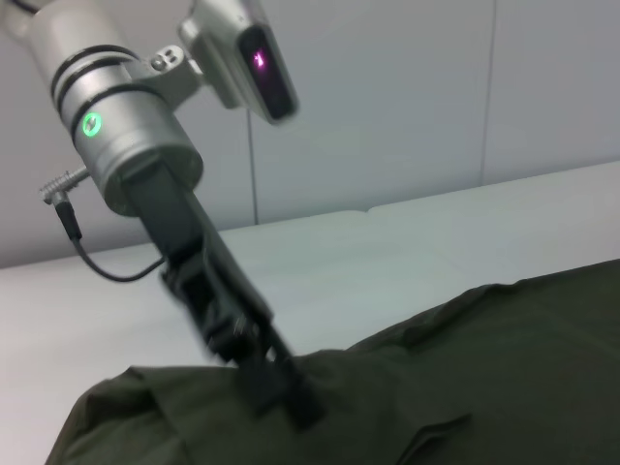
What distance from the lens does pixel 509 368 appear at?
468 mm

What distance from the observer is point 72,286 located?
666mm

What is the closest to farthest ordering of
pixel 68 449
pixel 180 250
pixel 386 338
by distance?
pixel 180 250, pixel 68 449, pixel 386 338

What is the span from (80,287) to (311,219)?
0.326 meters

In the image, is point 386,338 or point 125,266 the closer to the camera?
point 386,338

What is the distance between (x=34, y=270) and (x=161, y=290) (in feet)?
0.599

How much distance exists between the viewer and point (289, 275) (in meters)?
0.666

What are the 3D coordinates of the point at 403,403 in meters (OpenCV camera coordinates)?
(0.062, 0.119, 0.414)

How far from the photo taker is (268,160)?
840mm

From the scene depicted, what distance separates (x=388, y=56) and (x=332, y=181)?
0.197m

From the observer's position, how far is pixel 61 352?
1.751 ft

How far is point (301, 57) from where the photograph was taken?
0.804 metres

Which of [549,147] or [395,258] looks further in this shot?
[549,147]

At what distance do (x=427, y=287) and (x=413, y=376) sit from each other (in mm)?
184

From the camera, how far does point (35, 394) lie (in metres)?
0.473

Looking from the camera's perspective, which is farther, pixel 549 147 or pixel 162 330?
pixel 549 147

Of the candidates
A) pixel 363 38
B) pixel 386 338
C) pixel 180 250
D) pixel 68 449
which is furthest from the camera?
pixel 363 38

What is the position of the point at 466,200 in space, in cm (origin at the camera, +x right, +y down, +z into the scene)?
(22.9, -5.2, 89.4)

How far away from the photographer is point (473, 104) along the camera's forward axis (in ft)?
3.034

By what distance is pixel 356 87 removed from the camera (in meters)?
0.847

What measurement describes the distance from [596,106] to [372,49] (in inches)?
17.10

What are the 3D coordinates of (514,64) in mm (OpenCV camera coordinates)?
(311, -266, 925)

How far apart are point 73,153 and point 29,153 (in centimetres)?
4.9
